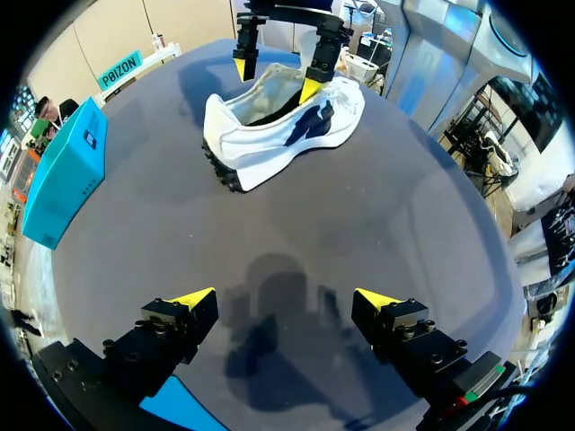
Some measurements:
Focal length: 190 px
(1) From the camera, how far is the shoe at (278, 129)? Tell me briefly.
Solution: 192mm.
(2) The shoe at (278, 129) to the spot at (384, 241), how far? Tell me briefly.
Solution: ~190mm
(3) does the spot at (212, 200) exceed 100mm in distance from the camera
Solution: Yes
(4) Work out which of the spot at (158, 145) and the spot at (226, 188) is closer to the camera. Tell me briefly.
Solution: Pretty sure it's the spot at (226, 188).
